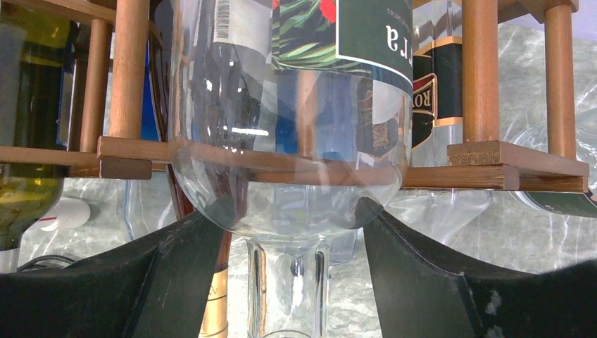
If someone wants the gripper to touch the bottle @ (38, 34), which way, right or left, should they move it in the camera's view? left
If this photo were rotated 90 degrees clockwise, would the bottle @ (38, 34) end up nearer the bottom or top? top
